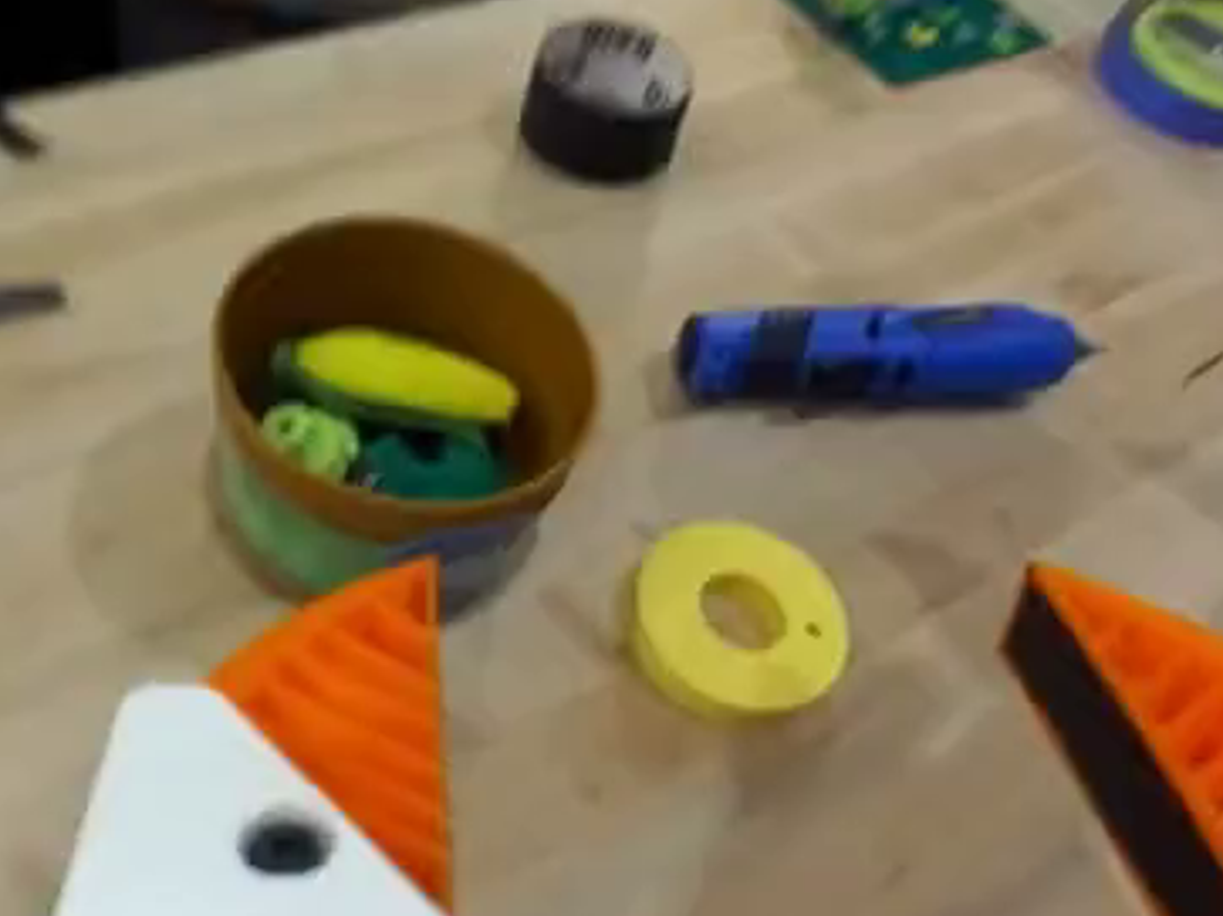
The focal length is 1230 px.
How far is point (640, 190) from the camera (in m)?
0.667
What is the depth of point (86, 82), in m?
1.461
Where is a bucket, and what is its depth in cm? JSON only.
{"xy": [396, 275], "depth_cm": 49.0}
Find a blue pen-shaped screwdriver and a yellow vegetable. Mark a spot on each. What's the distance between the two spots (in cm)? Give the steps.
Blue pen-shaped screwdriver: at (869, 353), depth ≈ 56.5 cm
Yellow vegetable: at (380, 370), depth ≈ 45.7 cm
Difference in the image plane ≈ 22.1 cm
Depth difference = 56.5 − 45.7 = 10.8 cm
Total distance = √(difference in the image plane² + depth difference²) = √(22.1² + 10.8²) = 24.6 cm
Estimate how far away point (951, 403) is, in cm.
61.2
